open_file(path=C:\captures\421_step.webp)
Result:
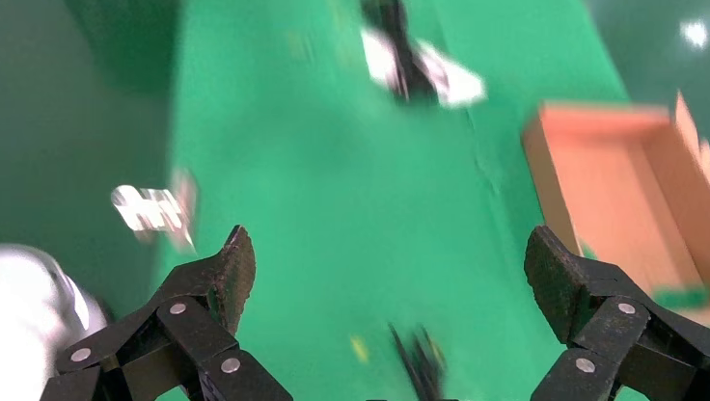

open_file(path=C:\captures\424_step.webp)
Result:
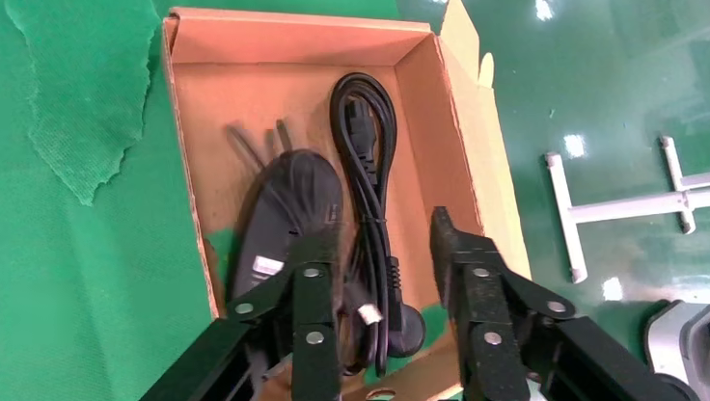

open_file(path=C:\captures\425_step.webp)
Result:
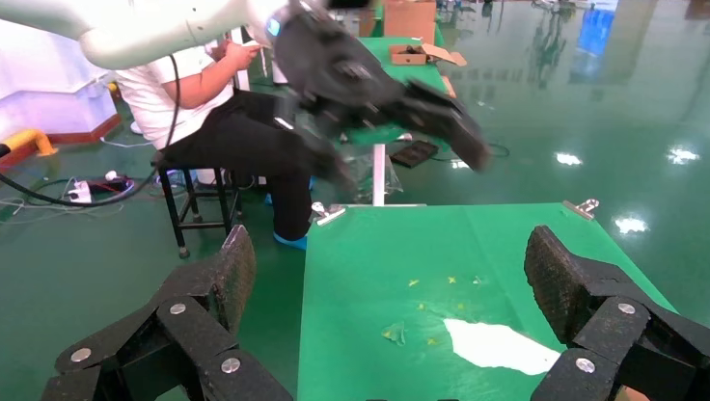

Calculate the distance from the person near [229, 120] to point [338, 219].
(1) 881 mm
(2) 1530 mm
1

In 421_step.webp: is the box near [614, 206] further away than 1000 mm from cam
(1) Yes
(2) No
2

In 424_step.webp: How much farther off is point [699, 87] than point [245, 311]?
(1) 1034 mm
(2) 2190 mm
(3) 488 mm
2

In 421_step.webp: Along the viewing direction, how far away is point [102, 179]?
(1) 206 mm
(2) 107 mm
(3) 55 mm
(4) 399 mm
4

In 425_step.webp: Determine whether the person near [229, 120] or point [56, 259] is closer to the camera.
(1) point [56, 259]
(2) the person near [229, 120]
2

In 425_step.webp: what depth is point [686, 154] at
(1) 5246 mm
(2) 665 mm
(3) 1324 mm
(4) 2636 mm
4

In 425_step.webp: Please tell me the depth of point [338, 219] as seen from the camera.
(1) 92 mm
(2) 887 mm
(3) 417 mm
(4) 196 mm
2

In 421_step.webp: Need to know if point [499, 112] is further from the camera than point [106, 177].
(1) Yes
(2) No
1

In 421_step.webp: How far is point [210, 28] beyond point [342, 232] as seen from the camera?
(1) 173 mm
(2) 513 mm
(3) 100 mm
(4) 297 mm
3

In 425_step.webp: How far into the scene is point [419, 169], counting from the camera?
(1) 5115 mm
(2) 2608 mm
2

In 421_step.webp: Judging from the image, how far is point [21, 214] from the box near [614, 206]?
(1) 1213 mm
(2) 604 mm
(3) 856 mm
2

